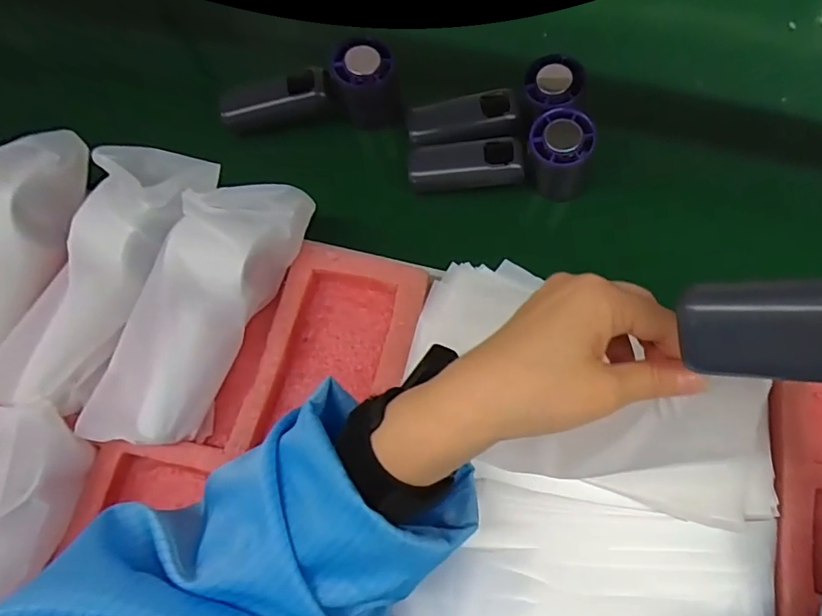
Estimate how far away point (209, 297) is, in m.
0.337
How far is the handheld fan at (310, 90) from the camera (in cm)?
45.4
